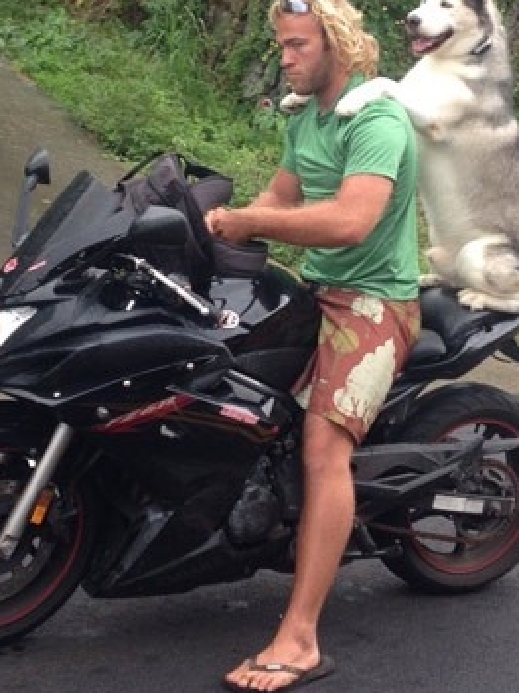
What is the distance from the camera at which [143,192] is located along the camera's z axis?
4043 mm

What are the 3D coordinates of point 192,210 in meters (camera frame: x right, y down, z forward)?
(-0.19, -0.39, 4.04)

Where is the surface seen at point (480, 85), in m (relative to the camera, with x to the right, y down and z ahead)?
(0.81, -0.96, 5.11)

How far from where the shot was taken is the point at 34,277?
3942 millimetres

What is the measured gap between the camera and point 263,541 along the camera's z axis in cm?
432

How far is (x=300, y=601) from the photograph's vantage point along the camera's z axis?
427 centimetres

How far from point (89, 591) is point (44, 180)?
1228mm

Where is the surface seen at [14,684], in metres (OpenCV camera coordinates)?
(-0.71, 0.97, 4.17)

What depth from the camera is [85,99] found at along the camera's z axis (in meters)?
12.4

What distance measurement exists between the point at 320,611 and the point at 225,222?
1.40 m

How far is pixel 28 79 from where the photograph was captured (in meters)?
13.1

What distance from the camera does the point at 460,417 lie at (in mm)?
4763

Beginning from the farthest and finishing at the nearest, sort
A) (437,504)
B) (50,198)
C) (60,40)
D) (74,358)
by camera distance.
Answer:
(60,40) > (50,198) > (437,504) > (74,358)

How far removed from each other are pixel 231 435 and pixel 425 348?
803 mm

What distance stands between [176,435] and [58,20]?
35.3 feet

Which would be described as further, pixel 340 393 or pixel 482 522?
pixel 482 522

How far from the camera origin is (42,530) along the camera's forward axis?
4185 mm

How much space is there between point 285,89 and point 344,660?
27.8ft

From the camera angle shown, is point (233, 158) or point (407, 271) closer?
point (407, 271)

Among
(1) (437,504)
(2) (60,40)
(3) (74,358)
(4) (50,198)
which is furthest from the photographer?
(2) (60,40)

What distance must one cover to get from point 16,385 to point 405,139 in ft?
4.36

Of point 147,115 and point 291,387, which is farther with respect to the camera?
point 147,115

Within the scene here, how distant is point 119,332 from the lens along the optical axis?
3886mm
